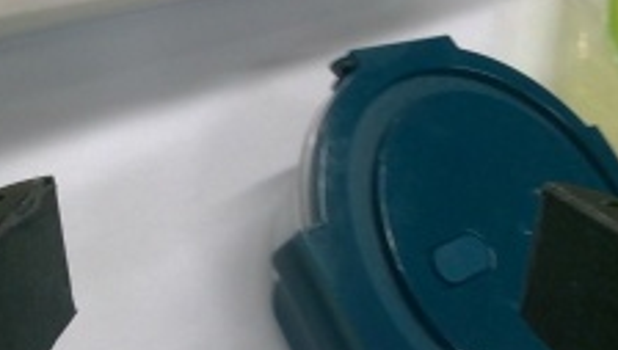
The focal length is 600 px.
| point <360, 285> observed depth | 15 centimeters |
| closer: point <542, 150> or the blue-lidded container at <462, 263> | The blue-lidded container at <462, 263> |
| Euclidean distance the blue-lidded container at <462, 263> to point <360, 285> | 3 centimeters |
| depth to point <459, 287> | 17 centimeters |
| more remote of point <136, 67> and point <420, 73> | Point <136, 67> |
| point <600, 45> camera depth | 43 centimeters |
